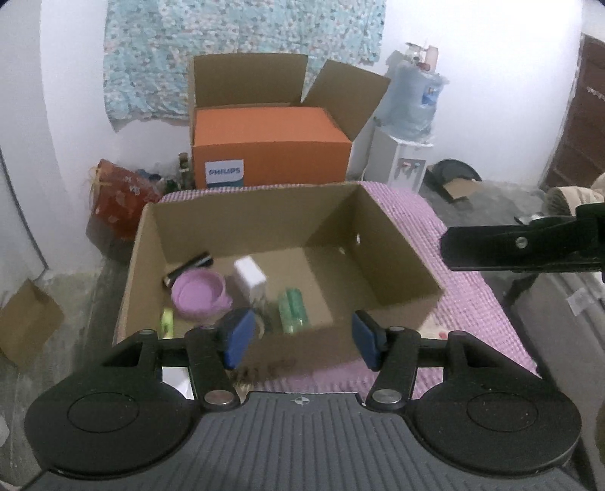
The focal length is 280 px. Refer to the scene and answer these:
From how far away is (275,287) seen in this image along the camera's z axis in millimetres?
384

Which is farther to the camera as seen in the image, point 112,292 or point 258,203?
point 112,292

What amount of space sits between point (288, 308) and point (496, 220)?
70.71 inches

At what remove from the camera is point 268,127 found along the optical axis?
69.9cm

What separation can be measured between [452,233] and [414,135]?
1.44m

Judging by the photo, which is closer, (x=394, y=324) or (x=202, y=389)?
(x=202, y=389)

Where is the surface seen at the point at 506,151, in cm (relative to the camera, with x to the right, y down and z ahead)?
(168.3, -80.3, 181.6)

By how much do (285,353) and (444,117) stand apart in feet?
6.00

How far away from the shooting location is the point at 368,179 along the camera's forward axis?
1604 millimetres

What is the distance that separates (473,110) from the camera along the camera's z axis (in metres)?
1.51

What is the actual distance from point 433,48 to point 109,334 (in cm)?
188.5

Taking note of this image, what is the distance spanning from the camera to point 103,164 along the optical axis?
0.90m

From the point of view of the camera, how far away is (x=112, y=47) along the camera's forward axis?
0.81 meters

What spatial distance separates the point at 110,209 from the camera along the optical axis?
0.81 m

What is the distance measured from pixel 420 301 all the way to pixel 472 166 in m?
2.10

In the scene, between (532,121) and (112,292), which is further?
(532,121)

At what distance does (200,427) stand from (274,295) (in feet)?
1.06

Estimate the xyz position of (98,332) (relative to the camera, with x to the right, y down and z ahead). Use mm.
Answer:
(-682, 282, 733)

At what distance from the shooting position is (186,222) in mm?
359

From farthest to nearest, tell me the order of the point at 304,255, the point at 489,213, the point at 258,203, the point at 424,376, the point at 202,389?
the point at 489,213 → the point at 304,255 → the point at 258,203 → the point at 424,376 → the point at 202,389

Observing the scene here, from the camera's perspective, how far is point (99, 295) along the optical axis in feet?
2.75

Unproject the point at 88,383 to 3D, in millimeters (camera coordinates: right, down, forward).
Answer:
(-59, 37, 54)

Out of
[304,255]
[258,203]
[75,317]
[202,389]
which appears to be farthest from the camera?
[75,317]
